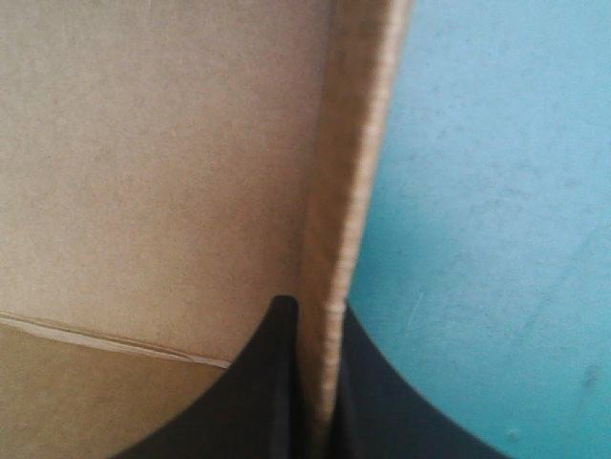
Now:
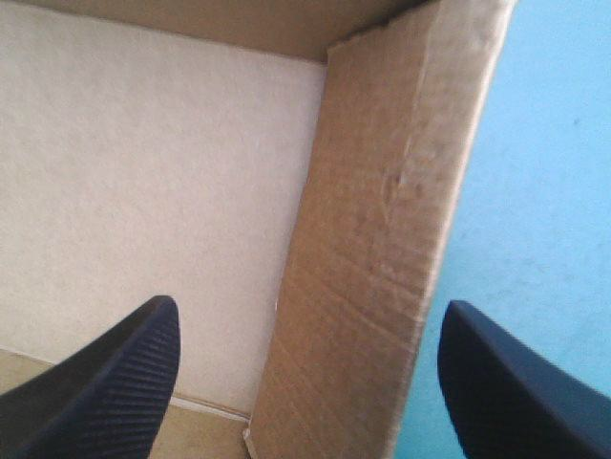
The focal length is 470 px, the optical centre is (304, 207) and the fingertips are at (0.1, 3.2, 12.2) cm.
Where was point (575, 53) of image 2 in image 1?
out of view
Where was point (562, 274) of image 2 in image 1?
[564, 180]
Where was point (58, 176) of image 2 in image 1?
out of view
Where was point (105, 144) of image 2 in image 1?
out of view
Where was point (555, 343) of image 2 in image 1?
[552, 264]
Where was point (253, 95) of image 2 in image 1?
out of view
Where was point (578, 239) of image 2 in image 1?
[587, 134]
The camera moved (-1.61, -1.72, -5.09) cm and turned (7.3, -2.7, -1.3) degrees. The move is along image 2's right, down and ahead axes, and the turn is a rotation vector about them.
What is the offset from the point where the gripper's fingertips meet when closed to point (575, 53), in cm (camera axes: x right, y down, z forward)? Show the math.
Same point in image 1: out of view, so can't triangulate
Depth ≈ 21.8 cm
Right of the camera ≈ 12.4 cm
Down from the camera ≈ -7.1 cm
From the fingertips = (right, down, depth) − fingertips = (12.4, -7.1, 21.8) − (0.1, 3.2, 12.2) = (12.3, -10.3, 9.6) cm
Would closing now pinch that exact spot? no
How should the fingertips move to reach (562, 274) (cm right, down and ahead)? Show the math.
Same point in image 1: (564, 180)
Lens distortion: small
Without the rotation = (564, 180) rotated by (-7.3, 2.7, 1.3) degrees = (594, 246)
Shift in x = 594 − 562 = 32 px
Pixels from centre = 594 − 304 = 290 px
Depth = (focal length × move right − pixels from centre × move ahead) ÷ shift = (470 × (-1.61) − 290 × (-5.09)) ÷ 32 = (-756.7 − (-1476.1)) ÷ 32 = 719.4 ÷ 32 = 22.5 cm
Right of the camera = (x − centre x) × depth ÷ focal length = (562 − 304) × 22.5 ÷ 470 = 12.4 cm
Down from the camera = (y − centre y) × depth ÷ focal length = (274 − 207) × 22.5 ÷ 470 = 3.2 cm
From the fingertips = (right, down, depth) − fingertips = (12.4, 3.2, 22.5) − (0.1, 3.2, 12.2) = (12.3, 0.0, 10.3) cm
Would closing now pinch that exact spot? no
